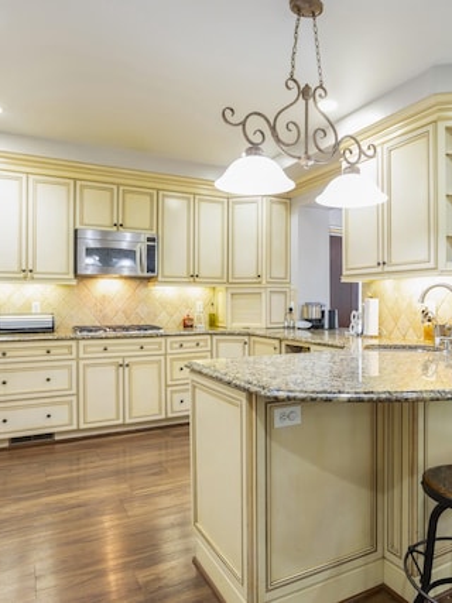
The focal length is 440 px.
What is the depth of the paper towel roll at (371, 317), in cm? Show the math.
Endpoints: (370, 297), (370, 336)
Physical span: about 32.3 cm
Span in pixels = 336 - 297 = 39 px
Distance from the camera = focal length * physical span / span in pixels = 440 * 32.3 / 39 = 364.4 cm
